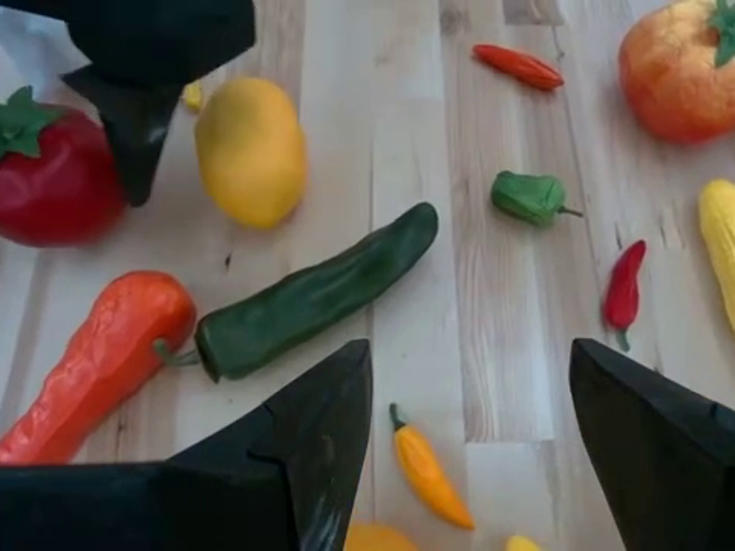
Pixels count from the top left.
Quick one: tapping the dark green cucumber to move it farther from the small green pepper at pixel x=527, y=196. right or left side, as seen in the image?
right

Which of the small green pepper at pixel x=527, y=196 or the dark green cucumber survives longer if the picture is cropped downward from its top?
the dark green cucumber

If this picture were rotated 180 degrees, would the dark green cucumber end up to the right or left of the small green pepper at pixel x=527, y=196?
right

